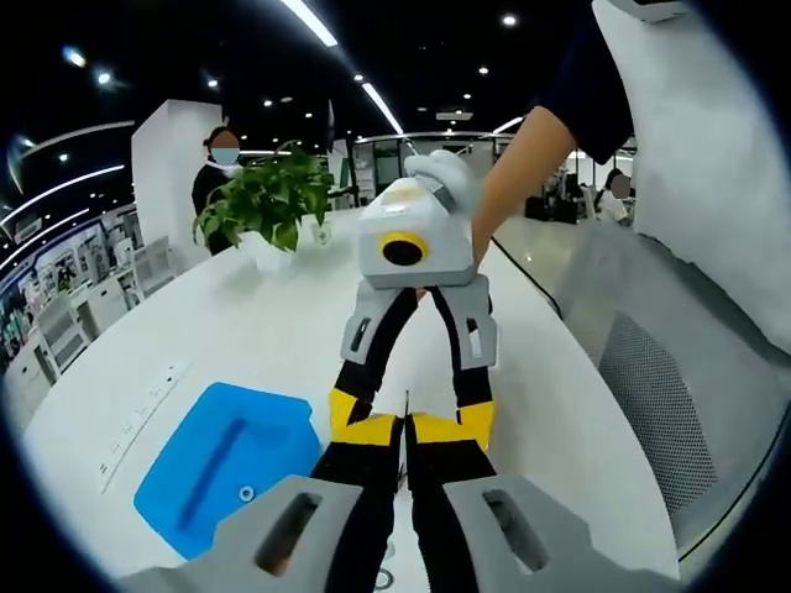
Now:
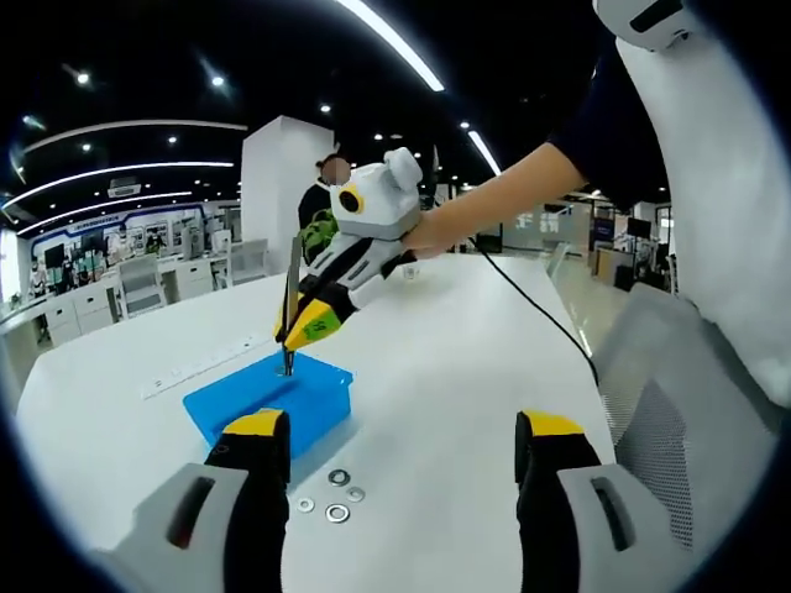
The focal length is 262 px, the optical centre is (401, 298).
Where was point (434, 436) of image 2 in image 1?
hidden
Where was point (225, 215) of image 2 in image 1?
[124, 223]
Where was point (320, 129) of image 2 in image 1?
[208, 106]
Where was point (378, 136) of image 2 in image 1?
[268, 102]
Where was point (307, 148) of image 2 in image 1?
[195, 130]
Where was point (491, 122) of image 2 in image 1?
[385, 72]
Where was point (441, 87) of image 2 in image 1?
[334, 41]
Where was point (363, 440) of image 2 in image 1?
hidden
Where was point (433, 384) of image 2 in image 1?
[398, 373]
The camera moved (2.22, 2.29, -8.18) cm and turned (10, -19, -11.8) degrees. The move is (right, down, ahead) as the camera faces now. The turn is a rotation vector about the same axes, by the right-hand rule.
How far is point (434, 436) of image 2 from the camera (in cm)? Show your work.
Same point in image 1: hidden, so can't triangulate
Estimated depth: about 24.4 cm
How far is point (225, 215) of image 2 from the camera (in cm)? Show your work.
Same point in image 1: (124, 223)
Lens distortion: too large to triangulate
Estimated depth: about 473.2 cm
